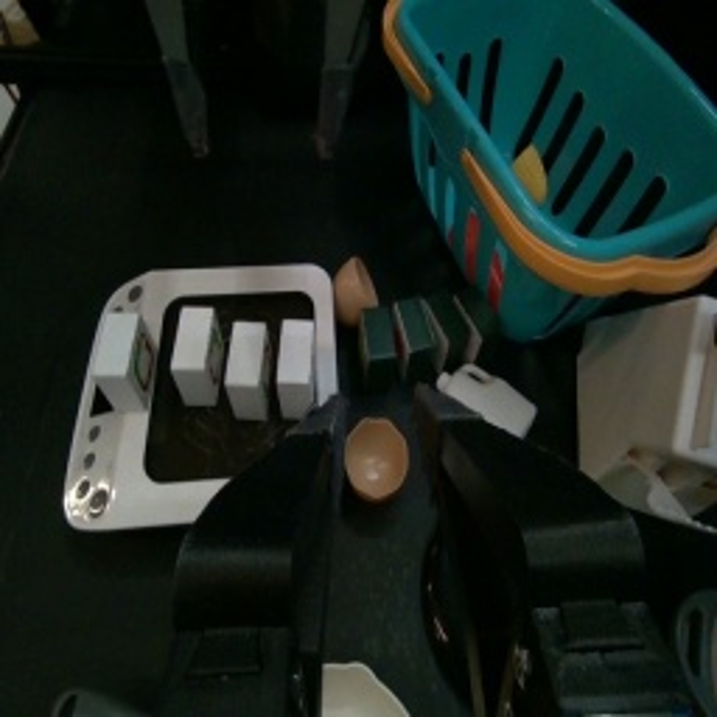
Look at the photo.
In the real scene, pixel 278,133 and pixel 82,463 are separated by 31.4 centimetres, point to point.
In the real scene, pixel 68,110 and pixel 438,222 are separated by 40.9 centimetres, point to point.
Measured from the camera, pixel 653,648 is 6.7 centimetres away.
From the lens, pixel 68,110 is about 47.2 centimetres away.
Relative to the camera, pixel 82,463 sits at a depth of 28.3 centimetres.
